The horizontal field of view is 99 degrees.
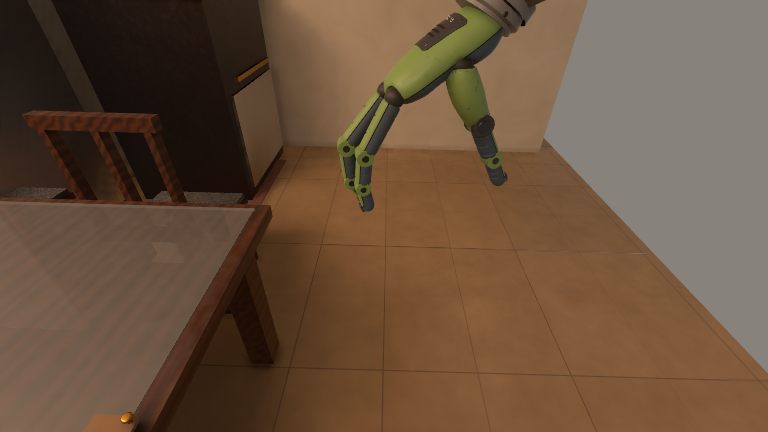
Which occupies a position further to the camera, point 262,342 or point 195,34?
point 195,34

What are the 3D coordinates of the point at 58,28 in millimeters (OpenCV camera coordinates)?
(-2120, -1221, 2150)

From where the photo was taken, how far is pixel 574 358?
1.541 meters

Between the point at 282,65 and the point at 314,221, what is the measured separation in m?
1.553

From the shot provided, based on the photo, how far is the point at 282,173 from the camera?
114.52 inches

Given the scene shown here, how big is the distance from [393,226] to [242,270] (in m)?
1.446

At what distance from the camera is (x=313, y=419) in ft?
4.279

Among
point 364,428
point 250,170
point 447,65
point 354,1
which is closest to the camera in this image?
point 447,65

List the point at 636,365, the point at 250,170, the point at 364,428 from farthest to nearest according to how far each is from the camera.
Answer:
the point at 250,170 → the point at 636,365 → the point at 364,428

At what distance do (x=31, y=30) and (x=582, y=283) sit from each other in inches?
134.78

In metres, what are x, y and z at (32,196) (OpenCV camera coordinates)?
(-1.822, -0.101, 1.711)

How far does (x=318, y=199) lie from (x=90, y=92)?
1792mm

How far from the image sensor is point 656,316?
174.6cm

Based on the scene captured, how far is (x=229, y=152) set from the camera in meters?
2.296

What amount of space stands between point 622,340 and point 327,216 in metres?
1.869

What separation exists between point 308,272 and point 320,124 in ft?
5.916

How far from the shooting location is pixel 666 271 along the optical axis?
202.2 centimetres

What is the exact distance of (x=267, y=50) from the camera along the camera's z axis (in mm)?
2870

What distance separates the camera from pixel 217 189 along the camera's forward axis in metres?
2.475

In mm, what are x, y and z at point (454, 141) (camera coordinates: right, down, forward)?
(711, -751, 3330)

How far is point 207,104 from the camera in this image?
2.103 metres

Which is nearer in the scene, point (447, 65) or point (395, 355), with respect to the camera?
point (447, 65)

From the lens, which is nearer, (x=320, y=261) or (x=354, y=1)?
(x=320, y=261)
